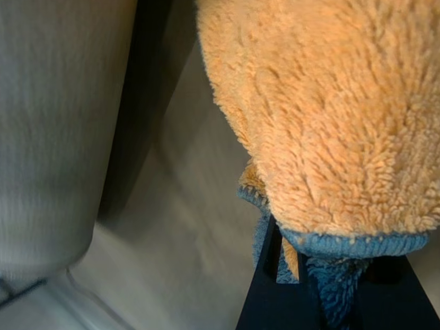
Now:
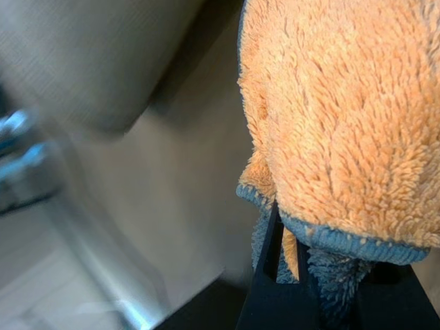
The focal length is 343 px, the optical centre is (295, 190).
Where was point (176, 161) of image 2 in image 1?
[138, 265]
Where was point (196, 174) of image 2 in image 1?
[156, 276]
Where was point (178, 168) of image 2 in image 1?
[141, 270]
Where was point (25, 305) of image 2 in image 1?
out of view
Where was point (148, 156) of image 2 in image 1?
[116, 259]
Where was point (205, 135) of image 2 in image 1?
[152, 251]
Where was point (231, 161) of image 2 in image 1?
[177, 271]
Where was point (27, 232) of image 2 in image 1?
[28, 316]
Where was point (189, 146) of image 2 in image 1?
[144, 257]
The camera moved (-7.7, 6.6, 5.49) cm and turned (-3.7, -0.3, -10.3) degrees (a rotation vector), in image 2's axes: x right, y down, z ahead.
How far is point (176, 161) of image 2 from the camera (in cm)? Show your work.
Same point in image 1: (138, 265)
Lens distortion: small
With the camera's turn undone = (138, 265) rotated by (3.7, 0.3, 10.3) degrees = (133, 213)
Disparity in y = 213 - 161 = 52 px
Pixels from centre = 213 - 190 = 23 px
Depth = (focal length * move down - pixels from centre * move ahead) / disparity = (343 * 6.6 - 23 * 5.49) / 52 = (2263.8 - 126.27) / 52 = 2137.53 / 52 = 41.1 cm
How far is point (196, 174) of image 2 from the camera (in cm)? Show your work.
Same point in image 1: (156, 276)
Lens distortion: small
With the camera's turn undone = (156, 276) rotated by (3.7, 0.3, 10.3) degrees = (149, 227)
Disparity in y = 227 - 174 = 53 px
Pixels from centre = 227 - 190 = 37 px
Depth = (focal length * move down - pixels from centre * move ahead) / disparity = (343 * 6.6 - 37 * 5.49) / 53 = (2263.8 - 203.13) / 53 = 2060.67 / 53 = 38.9 cm
